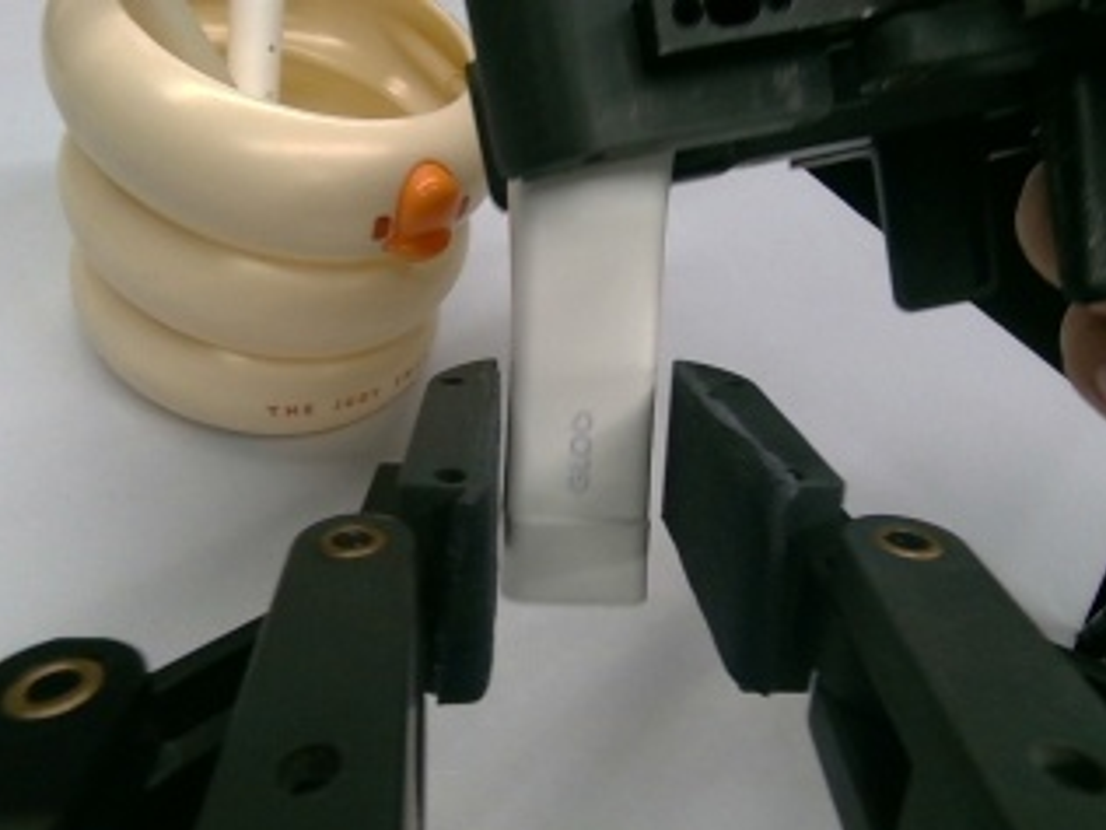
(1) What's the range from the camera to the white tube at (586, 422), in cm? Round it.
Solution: 9
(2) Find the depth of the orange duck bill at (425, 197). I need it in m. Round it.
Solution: 0.16
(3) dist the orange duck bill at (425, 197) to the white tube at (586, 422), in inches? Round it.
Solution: 3
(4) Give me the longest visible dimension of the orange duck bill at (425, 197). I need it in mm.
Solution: 21
